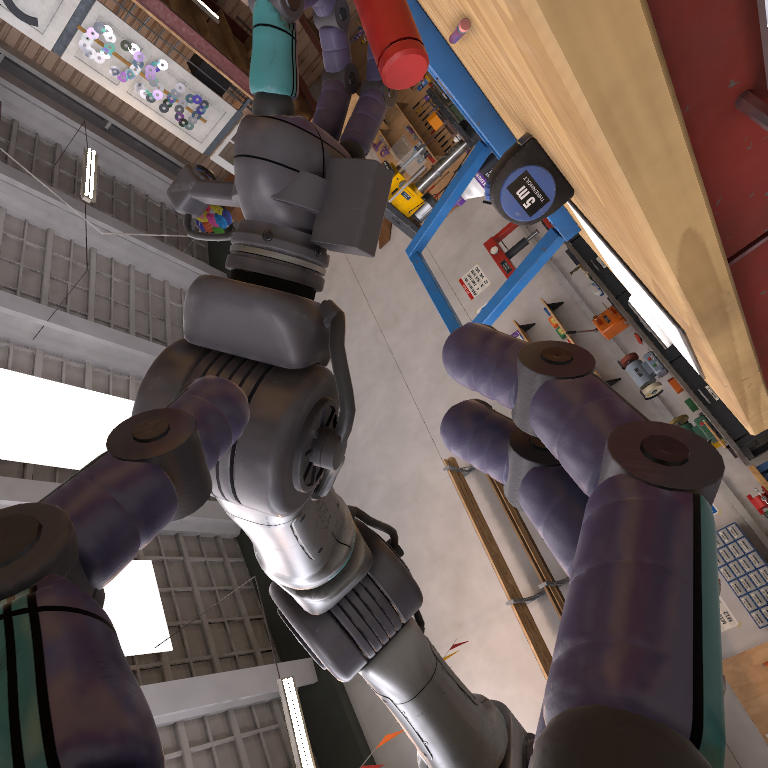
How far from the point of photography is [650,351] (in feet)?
15.377

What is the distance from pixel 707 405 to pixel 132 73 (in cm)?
701.6

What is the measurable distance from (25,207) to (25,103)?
190.6cm

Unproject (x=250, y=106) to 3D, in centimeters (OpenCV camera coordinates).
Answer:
(-191.2, -397.5, 787.2)

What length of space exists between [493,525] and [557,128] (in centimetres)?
560.3

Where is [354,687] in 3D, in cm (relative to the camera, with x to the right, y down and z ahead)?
(-32.8, 337.7, 611.6)

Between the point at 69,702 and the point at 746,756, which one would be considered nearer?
the point at 69,702

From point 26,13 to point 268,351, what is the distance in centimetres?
770.0

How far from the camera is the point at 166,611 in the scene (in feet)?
20.168

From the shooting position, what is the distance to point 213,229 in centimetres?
890.1

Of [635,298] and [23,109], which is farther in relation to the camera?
[23,109]

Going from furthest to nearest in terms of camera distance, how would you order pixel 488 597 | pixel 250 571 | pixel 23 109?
1. pixel 23 109
2. pixel 250 571
3. pixel 488 597

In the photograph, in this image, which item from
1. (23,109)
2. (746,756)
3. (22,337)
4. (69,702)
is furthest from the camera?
(23,109)

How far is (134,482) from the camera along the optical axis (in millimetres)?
70

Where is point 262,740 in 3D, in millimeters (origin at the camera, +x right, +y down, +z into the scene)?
(-1269, 3724, 5741)

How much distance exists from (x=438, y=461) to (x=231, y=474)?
240.91 inches

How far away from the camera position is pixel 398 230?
24.838 ft

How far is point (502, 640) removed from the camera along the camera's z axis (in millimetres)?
5260

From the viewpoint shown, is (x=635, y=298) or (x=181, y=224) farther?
(x=181, y=224)

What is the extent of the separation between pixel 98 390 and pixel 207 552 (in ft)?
8.397

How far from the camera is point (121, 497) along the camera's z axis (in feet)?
0.225

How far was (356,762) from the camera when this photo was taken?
5.707 m

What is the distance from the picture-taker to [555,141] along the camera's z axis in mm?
398
